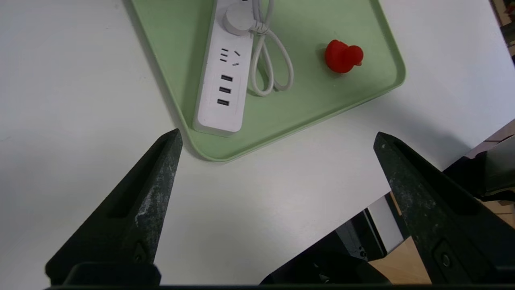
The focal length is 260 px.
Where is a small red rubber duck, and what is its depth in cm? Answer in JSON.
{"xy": [343, 56], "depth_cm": 35.9}
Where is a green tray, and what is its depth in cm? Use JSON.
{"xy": [362, 90], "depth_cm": 39.7}
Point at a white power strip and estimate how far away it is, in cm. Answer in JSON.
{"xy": [225, 76], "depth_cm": 27.9}
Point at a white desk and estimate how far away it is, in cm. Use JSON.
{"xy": [73, 72], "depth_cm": 25.4}
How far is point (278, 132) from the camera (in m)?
0.329
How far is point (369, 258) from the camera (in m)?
0.505
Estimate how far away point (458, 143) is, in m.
0.475
